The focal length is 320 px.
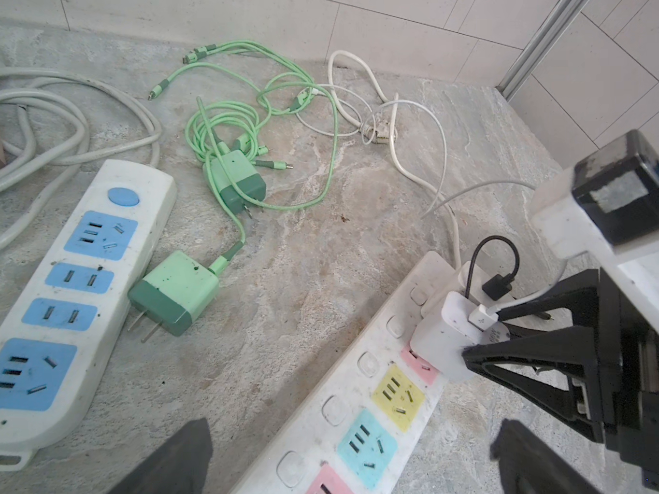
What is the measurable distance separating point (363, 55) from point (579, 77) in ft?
1.441

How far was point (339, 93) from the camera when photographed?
18.63 inches

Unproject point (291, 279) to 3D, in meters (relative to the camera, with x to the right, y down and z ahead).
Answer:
(-0.033, 0.028, 0.294)

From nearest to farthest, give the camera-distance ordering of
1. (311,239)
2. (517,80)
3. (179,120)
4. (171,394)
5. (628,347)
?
(628,347) < (171,394) < (311,239) < (179,120) < (517,80)

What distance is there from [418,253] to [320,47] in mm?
358

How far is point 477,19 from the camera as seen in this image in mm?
560

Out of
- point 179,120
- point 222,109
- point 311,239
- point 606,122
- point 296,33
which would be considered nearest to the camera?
point 311,239

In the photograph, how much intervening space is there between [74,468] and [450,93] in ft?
2.178

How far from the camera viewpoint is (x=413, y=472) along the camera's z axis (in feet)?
0.787

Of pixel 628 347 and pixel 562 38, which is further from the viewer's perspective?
pixel 562 38

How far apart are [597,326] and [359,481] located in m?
0.170

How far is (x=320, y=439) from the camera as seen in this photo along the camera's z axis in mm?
221

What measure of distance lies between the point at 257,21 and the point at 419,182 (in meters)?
0.305

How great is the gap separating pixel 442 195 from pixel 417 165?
0.054m

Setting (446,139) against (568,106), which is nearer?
(446,139)

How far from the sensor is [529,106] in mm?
686

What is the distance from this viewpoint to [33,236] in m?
0.252

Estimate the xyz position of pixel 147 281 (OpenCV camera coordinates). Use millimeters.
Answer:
(-123, 22, 233)

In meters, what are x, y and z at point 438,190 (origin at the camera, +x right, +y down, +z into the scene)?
(0.146, -0.069, 0.420)

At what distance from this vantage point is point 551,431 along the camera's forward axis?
11.33 inches

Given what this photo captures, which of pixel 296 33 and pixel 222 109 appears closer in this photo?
pixel 222 109

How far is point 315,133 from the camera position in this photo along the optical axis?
16.16 inches

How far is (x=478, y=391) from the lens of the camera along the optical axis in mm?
289
